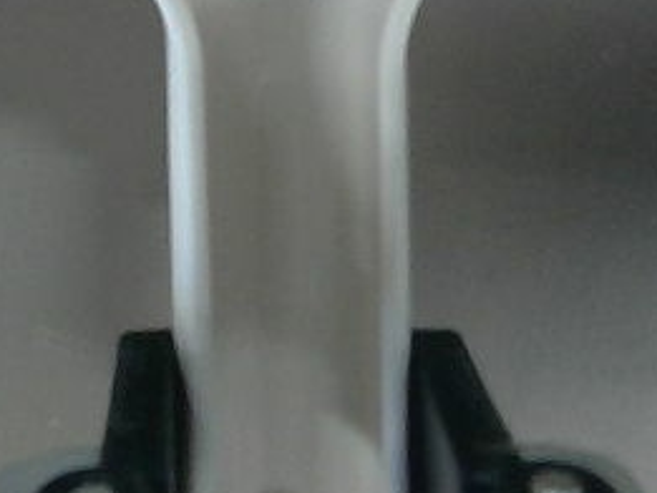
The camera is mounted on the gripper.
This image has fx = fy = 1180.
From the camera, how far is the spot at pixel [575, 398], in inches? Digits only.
10.1
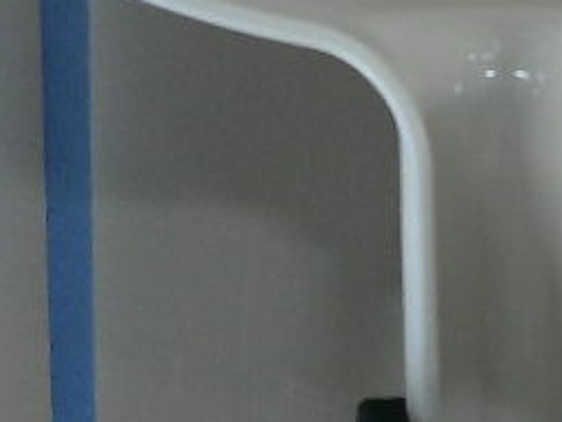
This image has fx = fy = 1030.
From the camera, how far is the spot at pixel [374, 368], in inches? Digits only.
9.1
